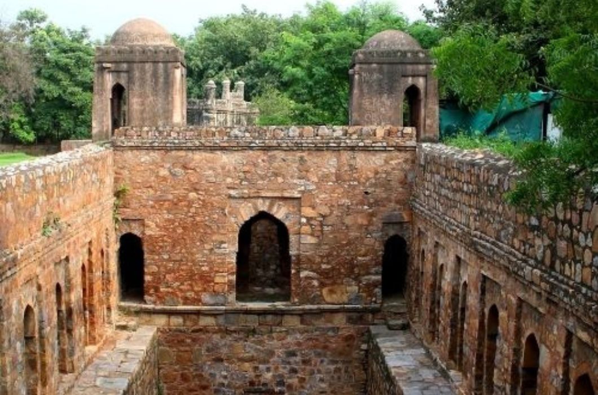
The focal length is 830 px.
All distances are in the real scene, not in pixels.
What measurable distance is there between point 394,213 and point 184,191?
135 inches

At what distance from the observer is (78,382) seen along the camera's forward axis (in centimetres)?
1034

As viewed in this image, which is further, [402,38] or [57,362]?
[402,38]

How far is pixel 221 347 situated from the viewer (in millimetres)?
13758

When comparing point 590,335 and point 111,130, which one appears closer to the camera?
point 590,335

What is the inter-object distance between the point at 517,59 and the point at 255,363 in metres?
10.1

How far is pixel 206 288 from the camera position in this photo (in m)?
13.7

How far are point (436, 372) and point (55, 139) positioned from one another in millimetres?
25212

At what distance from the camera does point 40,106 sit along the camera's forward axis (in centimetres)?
3152

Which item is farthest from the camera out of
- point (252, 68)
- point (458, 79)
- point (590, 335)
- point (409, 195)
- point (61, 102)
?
point (252, 68)

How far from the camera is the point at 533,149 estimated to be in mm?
4668

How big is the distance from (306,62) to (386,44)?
6.06m

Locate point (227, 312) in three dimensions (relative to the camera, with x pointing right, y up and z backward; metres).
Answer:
(-1.19, -1.91, -13.68)

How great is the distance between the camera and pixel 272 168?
13.4 metres

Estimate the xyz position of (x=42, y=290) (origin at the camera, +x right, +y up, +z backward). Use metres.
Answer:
(-2.79, -1.01, -8.98)

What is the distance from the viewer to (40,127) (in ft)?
104

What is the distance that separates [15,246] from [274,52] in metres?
22.9

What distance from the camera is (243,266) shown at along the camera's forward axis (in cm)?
1551

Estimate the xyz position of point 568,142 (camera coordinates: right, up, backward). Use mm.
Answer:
(1460, 298, -4469)

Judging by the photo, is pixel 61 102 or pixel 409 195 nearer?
pixel 409 195

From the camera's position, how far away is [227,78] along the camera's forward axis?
3591 cm

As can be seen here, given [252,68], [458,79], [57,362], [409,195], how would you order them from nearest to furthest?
[458,79] < [57,362] < [409,195] < [252,68]

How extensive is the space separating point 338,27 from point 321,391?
1127cm
